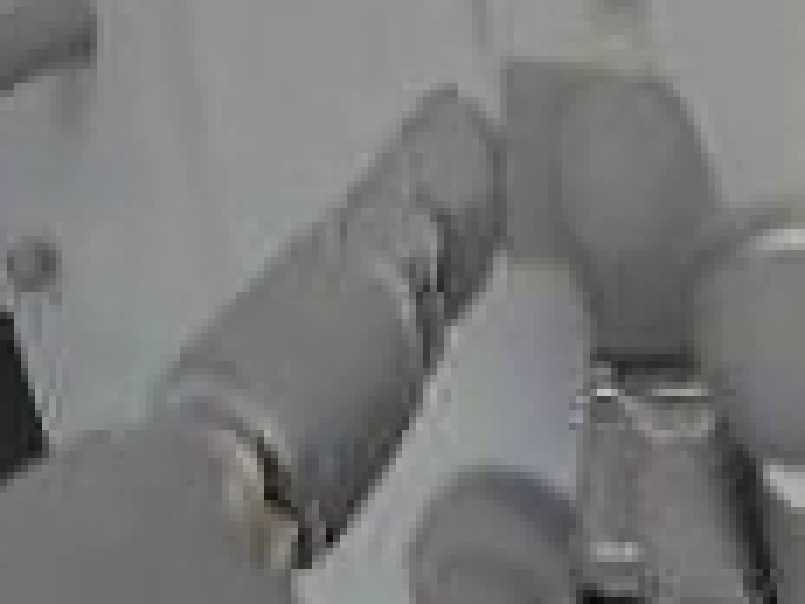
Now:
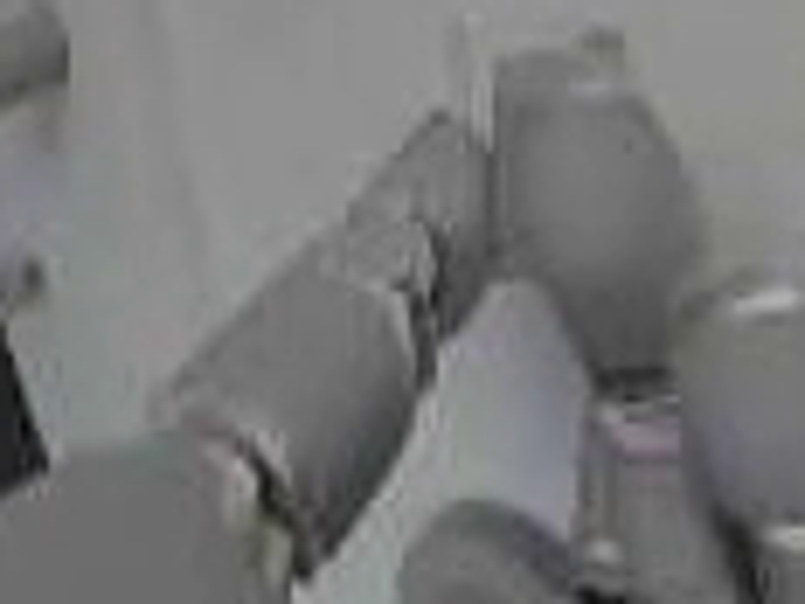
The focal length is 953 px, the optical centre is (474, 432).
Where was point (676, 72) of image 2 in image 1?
[687, 20]
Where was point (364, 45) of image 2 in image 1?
[387, 8]
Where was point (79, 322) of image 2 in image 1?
[89, 302]
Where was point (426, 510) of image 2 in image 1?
[433, 482]
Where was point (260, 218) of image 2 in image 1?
[278, 189]
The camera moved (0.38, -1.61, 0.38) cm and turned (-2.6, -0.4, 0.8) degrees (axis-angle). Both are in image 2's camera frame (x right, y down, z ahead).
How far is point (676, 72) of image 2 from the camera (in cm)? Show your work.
Match in image 1: (687, 20)
Lens distortion: too large to triangulate
Estimated depth ~ 13.6 cm
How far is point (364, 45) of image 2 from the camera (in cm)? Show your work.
Match in image 1: (387, 8)
Lens distortion: too large to triangulate
Estimated depth ~ 17.0 cm
